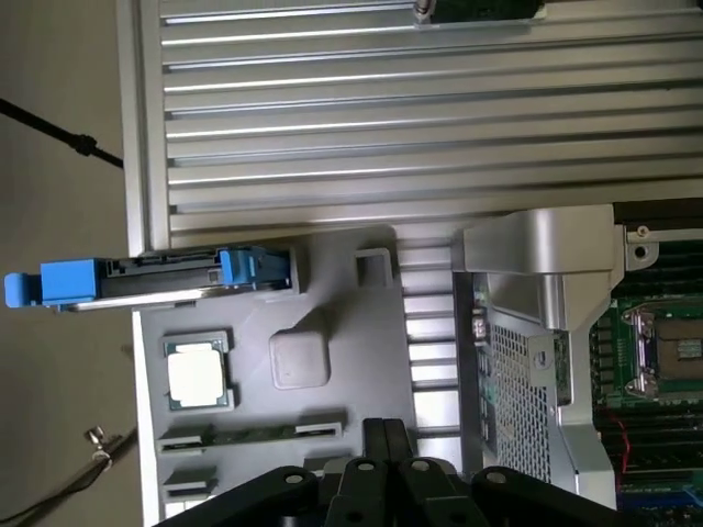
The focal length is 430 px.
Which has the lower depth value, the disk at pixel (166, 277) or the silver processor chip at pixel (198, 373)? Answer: disk
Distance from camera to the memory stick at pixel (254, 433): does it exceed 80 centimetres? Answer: nope
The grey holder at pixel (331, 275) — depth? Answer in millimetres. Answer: 354
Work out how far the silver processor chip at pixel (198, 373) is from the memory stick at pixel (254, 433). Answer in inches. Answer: 2.6
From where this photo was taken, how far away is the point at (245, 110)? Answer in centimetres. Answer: 36.4
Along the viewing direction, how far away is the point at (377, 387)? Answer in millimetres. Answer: 352
